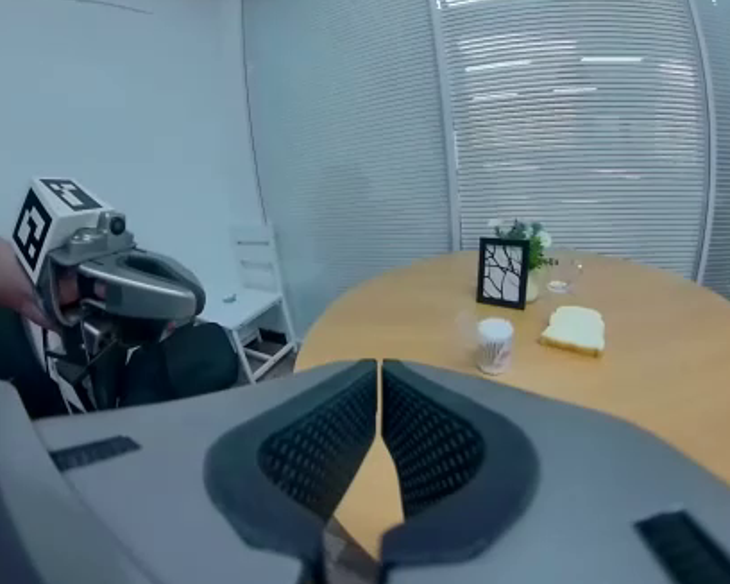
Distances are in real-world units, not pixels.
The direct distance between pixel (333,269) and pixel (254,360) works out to 32.5 inches.
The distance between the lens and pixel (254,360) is 66.8 inches.
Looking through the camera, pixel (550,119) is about 28.4 inches away.
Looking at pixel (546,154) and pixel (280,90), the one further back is pixel (280,90).
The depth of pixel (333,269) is 55.5 inches.
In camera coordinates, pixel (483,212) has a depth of 38.7 inches.
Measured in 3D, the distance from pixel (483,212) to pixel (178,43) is 71.2 inches.
